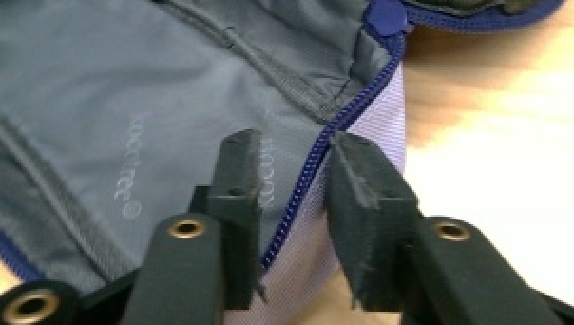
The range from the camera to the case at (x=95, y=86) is 17.0 centimeters.
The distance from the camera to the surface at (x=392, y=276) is 7.7 centimeters.
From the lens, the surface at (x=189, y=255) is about 6.4 centimeters away.
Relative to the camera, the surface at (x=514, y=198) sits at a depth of 13.3 centimeters.
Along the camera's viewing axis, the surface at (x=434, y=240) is 6.9 centimeters out.
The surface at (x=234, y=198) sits 7.3 centimeters from the camera.
